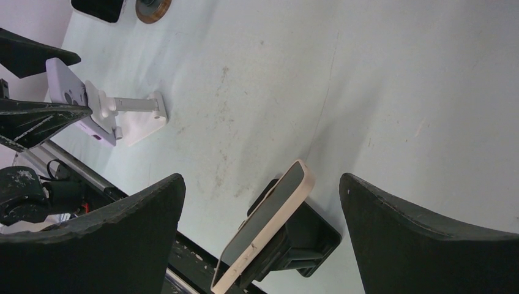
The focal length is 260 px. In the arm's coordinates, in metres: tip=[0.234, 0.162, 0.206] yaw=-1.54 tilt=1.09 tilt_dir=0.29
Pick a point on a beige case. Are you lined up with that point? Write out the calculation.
Beige case: at (296, 199)
Where the gripper would land, going straight down: (307, 181)
Gap right in the image: about -0.010 m
Gap up in the image: about -0.016 m
Image right, in the arm's axes = (cos(yaw), sin(yaw)) = (cos(-1.54), sin(-1.54)) = (0.031, -1.000)
Image up, in the arm's axes = (-sin(yaw), cos(yaw)) = (1.000, 0.031)
Move = gap right * image right + gap up * image up = -0.010 * (0.031, -1.000) + (-0.016) * (1.000, 0.031) = (-0.016, 0.010) m
Goal = tip + move = (0.234, 0.162) + (-0.016, 0.010) = (0.218, 0.172) m
Length of the move = sqrt((-0.016)^2 + 0.010^2) = 0.019 m
Lined up (within 0.02 m)? 0.019 < 0.02, so yes
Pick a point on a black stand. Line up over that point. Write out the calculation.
Black stand: at (300, 249)
Where the gripper would land, going straight down: (307, 181)
Gap right in the image: about -0.023 m
Gap up in the image: about -0.068 m
Image right, in the arm's axes = (cos(yaw), sin(yaw)) = (cos(-1.54), sin(-1.54)) = (0.031, -1.000)
Image up, in the arm's axes = (-sin(yaw), cos(yaw)) = (1.000, 0.031)
Move = gap right * image right + gap up * image up = -0.023 * (0.031, -1.000) + (-0.068) * (1.000, 0.031) = (-0.069, 0.021) m
Goal = tip + move = (0.234, 0.162) + (-0.069, 0.021) = (0.165, 0.183) m
Length of the move = sqrt((-0.069)^2 + 0.021^2) = 0.072 m
Lined up to begin with (within 0.02 m)? 0.072 >= 0.02, so no
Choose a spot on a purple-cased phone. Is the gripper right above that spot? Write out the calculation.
Purple-cased phone: at (67, 93)
Where the gripper would land, going straight down: (307, 181)
Gap right in the image: about -0.279 m
Gap up in the image: about 0.108 m
Image right, in the arm's axes = (cos(yaw), sin(yaw)) = (cos(-1.54), sin(-1.54)) = (0.031, -1.000)
Image up, in the arm's axes = (-sin(yaw), cos(yaw)) = (1.000, 0.031)
Move = gap right * image right + gap up * image up = -0.279 * (0.031, -1.000) + 0.108 * (1.000, 0.031) = (0.099, 0.282) m
Goal = tip + move = (0.234, 0.162) + (0.099, 0.282) = (0.333, 0.444) m
Length of the move = sqrt(0.099^2 + 0.282^2) = 0.299 m
Lined up (within 0.02 m)? 0.299 >= 0.02, so no
